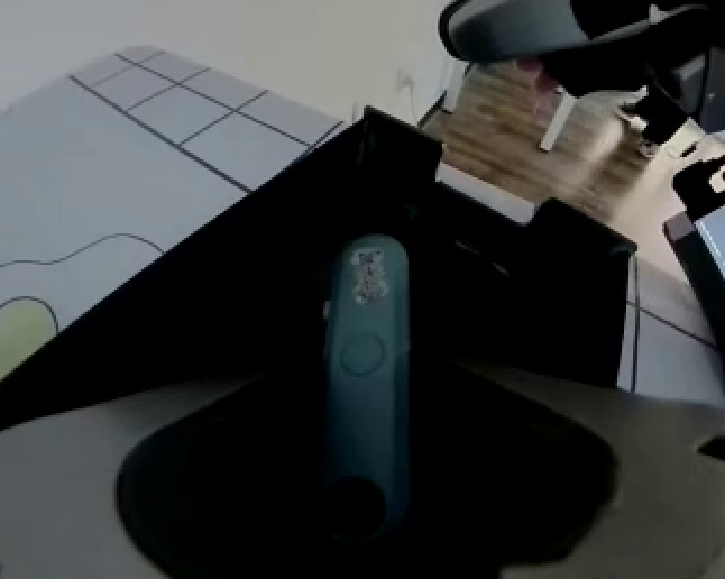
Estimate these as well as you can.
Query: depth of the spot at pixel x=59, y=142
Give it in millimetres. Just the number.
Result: 165
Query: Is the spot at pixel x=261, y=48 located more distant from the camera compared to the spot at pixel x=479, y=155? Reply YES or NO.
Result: NO
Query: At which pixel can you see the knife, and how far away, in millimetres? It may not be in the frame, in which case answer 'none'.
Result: x=371, y=326, 113 millimeters
